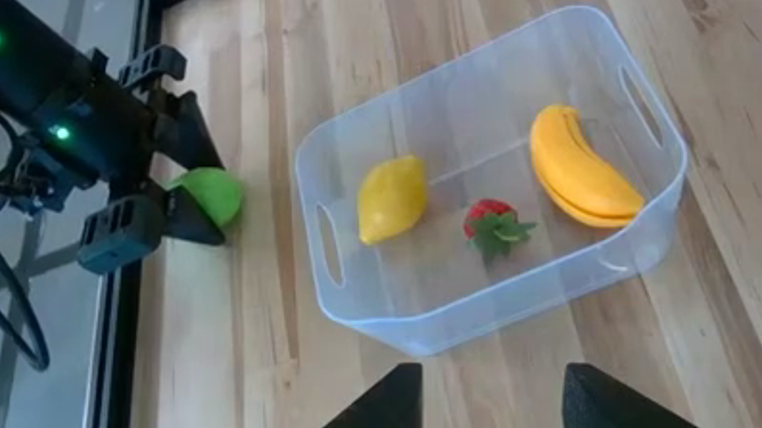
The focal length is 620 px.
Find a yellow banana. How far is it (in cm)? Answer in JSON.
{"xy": [578, 166], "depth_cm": 34.4}
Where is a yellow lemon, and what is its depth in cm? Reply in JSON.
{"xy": [390, 196], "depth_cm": 39.8}
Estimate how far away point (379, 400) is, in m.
0.088
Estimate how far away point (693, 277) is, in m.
0.334
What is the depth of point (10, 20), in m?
0.326
